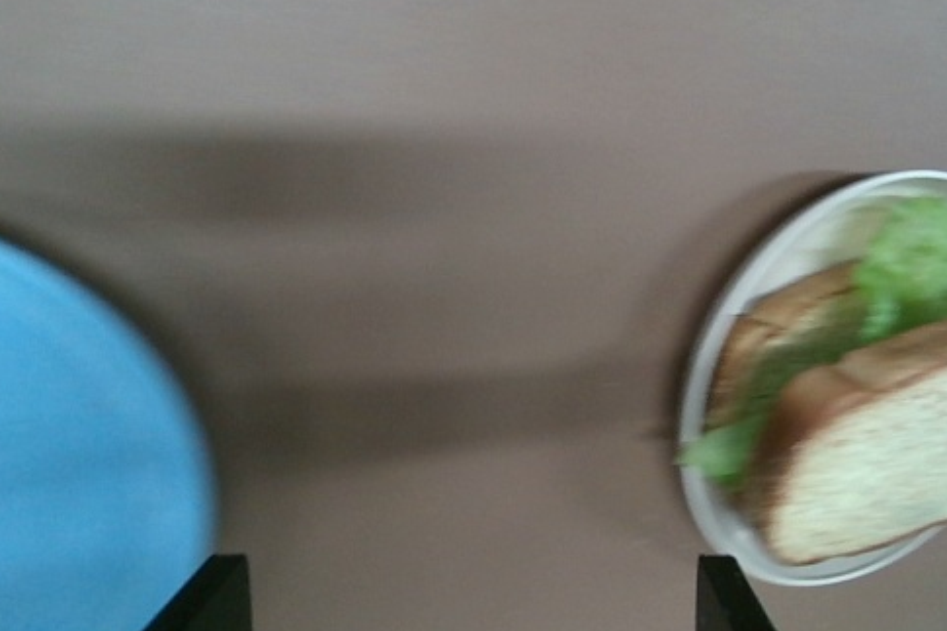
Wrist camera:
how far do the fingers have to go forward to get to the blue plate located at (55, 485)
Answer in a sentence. Depth-wise, along the approach, the blue plate located at (55, 485) lies in front of the fingers by 7.7 centimeters.
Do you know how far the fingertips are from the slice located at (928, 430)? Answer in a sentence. The slice located at (928, 430) sits 20.7 centimeters from the gripper's fingertips.
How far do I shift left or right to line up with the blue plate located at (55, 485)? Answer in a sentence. In the left-right direction, the blue plate located at (55, 485) is displaced from the claw by 14.1 centimeters left.
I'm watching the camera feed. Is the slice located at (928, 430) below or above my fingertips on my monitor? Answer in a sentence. In the image, the slice located at (928, 430) is above the fingertips.
